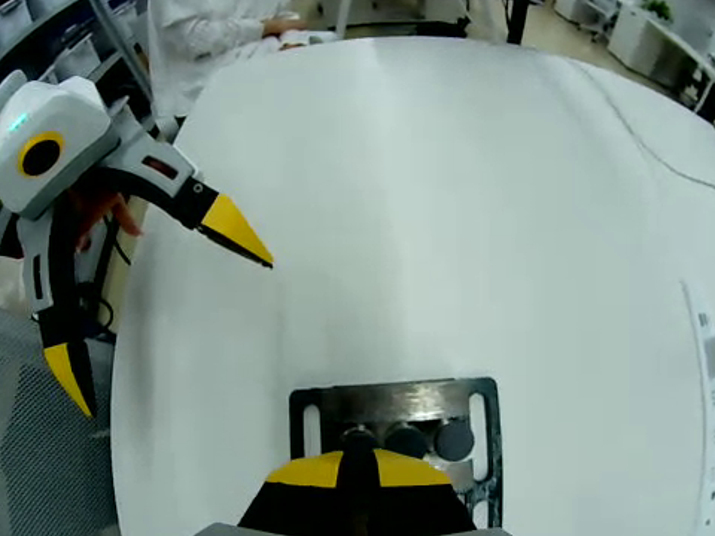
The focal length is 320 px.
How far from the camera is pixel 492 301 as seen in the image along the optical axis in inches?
8.44

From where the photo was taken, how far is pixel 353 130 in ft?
1.006

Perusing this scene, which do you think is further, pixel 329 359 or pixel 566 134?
pixel 566 134

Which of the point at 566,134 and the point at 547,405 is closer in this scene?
the point at 547,405

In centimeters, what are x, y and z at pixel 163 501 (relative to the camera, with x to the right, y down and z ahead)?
(-15.7, 18.0, 16.4)

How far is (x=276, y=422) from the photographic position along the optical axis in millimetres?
191

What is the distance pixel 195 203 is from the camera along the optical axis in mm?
153

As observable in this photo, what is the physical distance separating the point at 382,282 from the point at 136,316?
0.738 feet

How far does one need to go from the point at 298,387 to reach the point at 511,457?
15.5cm

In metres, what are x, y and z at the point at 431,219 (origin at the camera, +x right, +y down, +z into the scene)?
(0.059, -0.040, 0.249)

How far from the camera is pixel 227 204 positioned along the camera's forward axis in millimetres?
160

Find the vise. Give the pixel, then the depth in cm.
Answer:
[393,405], 15.0 cm

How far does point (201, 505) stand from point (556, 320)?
0.993ft

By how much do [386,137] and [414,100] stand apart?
78 millimetres

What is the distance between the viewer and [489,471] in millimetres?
160

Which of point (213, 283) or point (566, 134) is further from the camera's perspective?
point (566, 134)

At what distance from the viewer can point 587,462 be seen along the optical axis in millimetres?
152

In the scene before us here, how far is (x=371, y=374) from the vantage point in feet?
0.658
